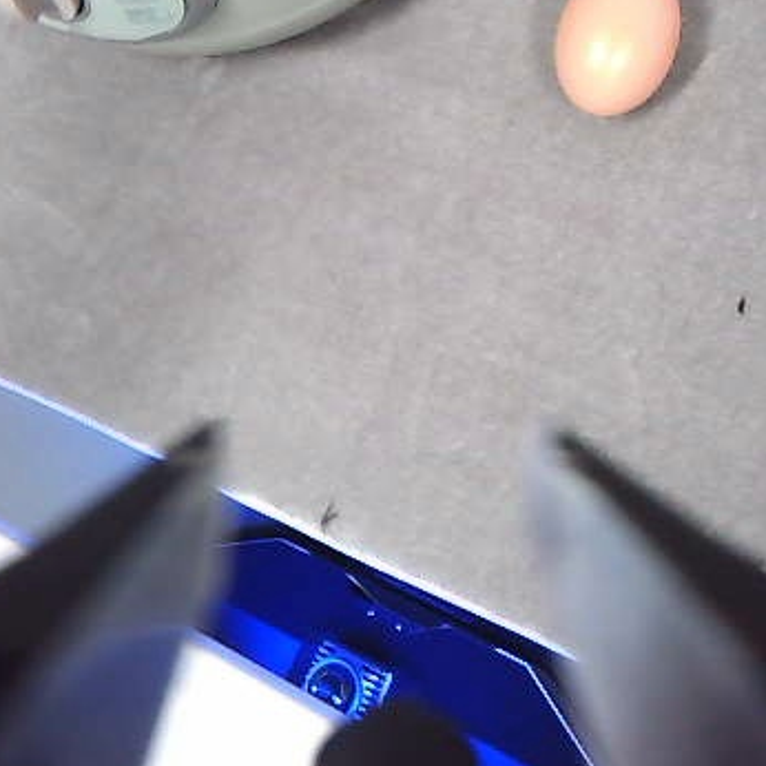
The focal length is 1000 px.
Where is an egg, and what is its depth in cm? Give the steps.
Position in the image: (620, 21)
Endpoints: (558, 26), (676, 46)
Size in pixels = sqrt((676 - 558)**2 + (46 - 26)**2) = 120 px
Real size ~ 4.2 cm
Depth = focal length * real size / size in pixels = 1000 * 4.2 / 120 = 35.0 cm
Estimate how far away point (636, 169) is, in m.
0.369
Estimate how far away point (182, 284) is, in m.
0.403
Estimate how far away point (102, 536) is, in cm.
9.5
